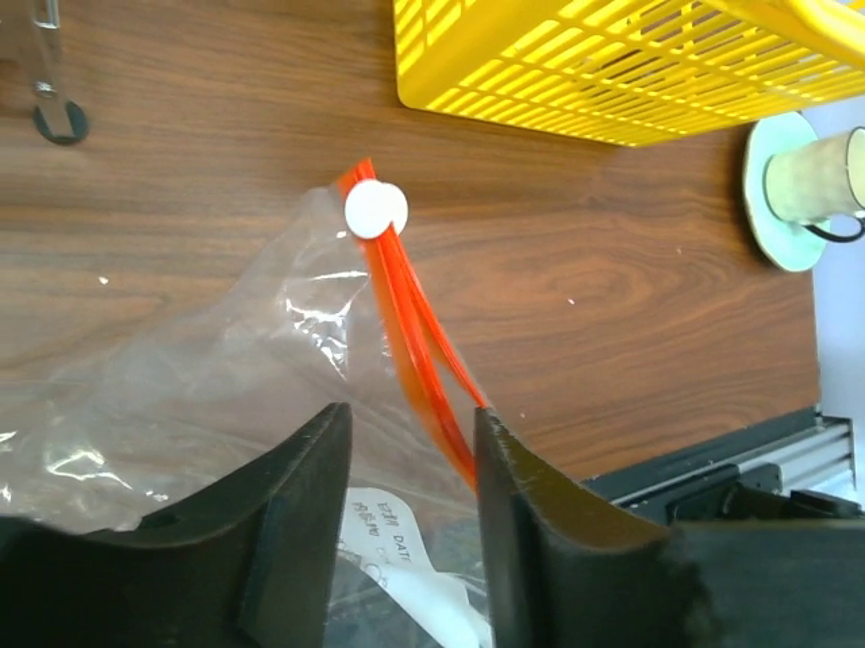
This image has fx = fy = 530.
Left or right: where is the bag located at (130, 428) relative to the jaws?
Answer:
The bag? left.
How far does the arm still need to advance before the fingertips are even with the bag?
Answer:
That'd be 7.4 cm.
